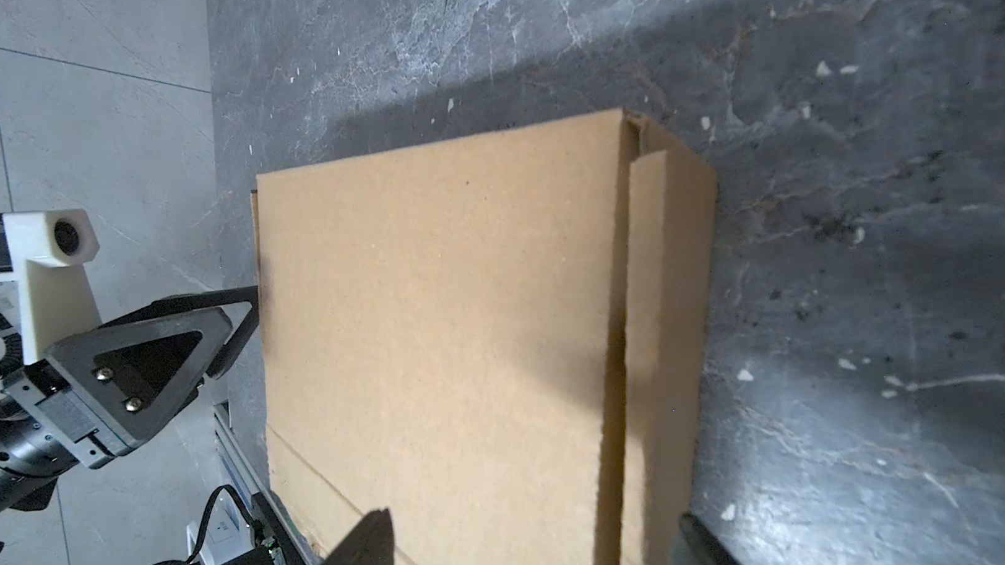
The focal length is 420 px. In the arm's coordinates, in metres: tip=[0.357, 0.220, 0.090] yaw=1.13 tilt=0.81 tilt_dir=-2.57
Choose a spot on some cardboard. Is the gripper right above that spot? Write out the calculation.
Cardboard: pixel (484, 276)
Spot straight below the gripper: (590, 484)
Gap right in the image ≈ -0.040 m
Gap up in the image ≈ 0.053 m
Image right, in the arm's axes = (cos(yaw), sin(yaw)) = (cos(1.13), sin(1.13)) = (0.427, 0.904)
Image up, in the arm's axes = (-sin(yaw), cos(yaw)) = (-0.904, 0.427)
Move = gap right × image right + gap up × image up = -0.040 × (0.427, 0.904) + 0.053 × (-0.904, 0.427) = (-0.065, -0.014) m
Target = tip + move = (0.357, 0.220) + (-0.065, -0.014) = (0.292, 0.206) m
Distance to move = √((-0.065)² + (-0.014)²) = 0.066 m
Lined up (within 0.02 m)? 0.066 ≥ 0.02, so no
